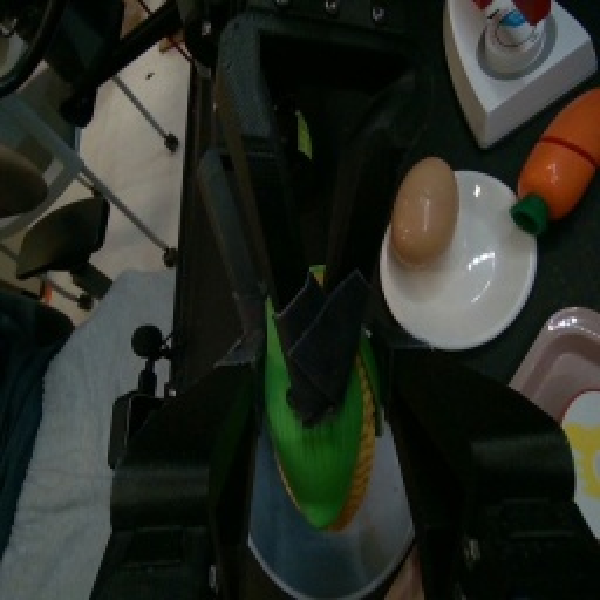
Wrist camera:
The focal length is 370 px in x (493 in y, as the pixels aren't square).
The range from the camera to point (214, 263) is 37.6 centimeters.
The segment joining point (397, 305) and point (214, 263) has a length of 19.7 centimeters.
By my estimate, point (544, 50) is 23.8 centimeters from the camera.
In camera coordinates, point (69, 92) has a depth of 57.9 centimeters.
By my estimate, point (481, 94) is 25.2 centimeters from the camera.
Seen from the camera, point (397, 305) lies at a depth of 26.1 centimeters.
